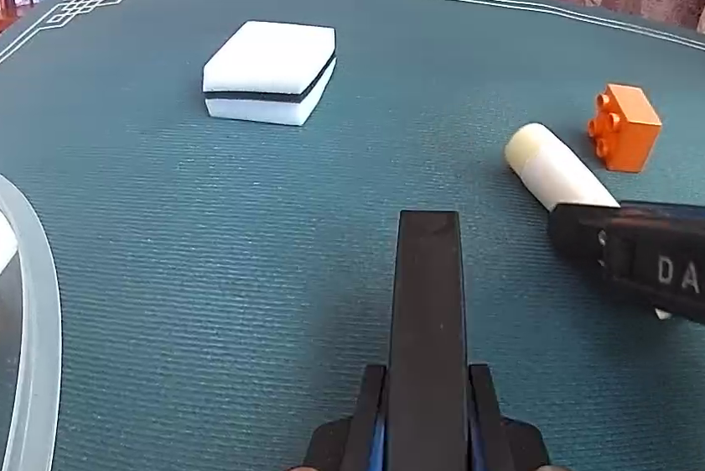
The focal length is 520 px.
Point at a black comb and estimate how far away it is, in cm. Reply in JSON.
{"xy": [426, 348], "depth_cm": 10.7}
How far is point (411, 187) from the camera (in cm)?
20.8
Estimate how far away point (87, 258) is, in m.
0.156
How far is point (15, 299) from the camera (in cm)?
12.2
